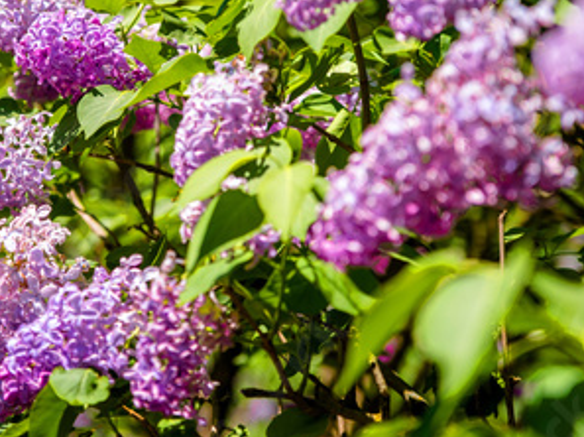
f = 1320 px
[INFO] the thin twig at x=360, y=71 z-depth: 75.7 cm
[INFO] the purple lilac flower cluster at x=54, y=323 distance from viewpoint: 77.3 cm
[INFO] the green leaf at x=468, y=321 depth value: 53.2 cm
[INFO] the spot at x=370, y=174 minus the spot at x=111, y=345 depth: -14.3 cm
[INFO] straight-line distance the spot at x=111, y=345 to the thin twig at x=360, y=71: 21.2 cm
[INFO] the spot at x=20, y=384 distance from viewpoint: 79.7 cm
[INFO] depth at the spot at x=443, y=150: 59.7 cm
